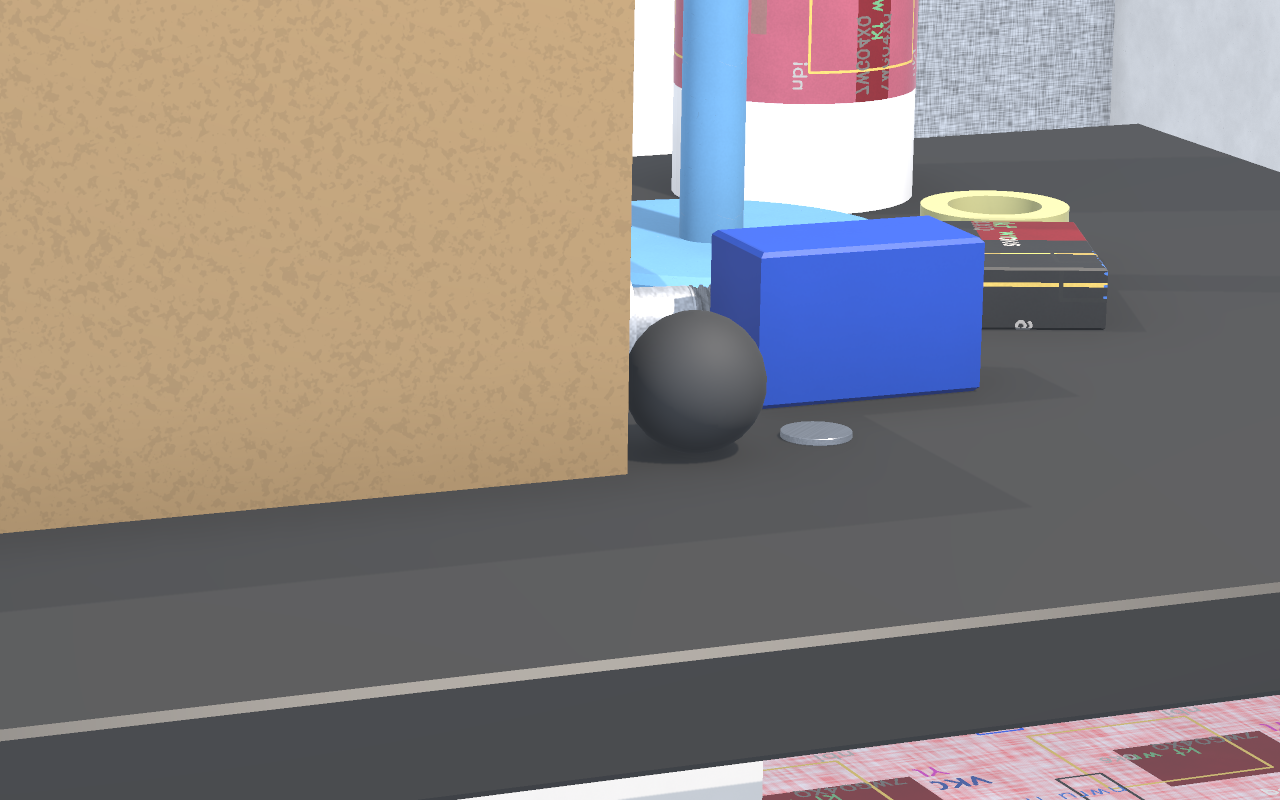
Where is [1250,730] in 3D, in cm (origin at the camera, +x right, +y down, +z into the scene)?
(50.4, 27.3, 345.1)

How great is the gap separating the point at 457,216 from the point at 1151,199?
48.2 centimetres

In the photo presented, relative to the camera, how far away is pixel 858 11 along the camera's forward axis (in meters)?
1.47

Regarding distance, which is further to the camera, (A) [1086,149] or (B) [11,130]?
(A) [1086,149]

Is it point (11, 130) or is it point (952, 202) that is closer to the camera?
point (11, 130)

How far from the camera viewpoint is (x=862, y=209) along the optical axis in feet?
4.89

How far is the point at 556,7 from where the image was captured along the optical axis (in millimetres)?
1101

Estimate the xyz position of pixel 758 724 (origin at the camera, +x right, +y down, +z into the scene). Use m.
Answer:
(0.028, 0.077, 0.998)

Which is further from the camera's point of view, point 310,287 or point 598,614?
point 310,287

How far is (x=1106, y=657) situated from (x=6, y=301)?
29.1cm

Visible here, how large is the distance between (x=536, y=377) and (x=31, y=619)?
0.587 ft

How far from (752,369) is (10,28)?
23.1 cm

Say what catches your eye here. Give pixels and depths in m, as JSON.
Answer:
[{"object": "ball", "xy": [696, 381], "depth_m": 1.141}, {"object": "box", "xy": [1039, 276], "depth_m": 1.312}]

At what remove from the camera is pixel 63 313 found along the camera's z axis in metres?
1.07

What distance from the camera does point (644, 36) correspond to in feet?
6.48

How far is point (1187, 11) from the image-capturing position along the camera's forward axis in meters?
5.11

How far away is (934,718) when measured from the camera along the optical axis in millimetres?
1017

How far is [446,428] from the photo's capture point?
111.7cm
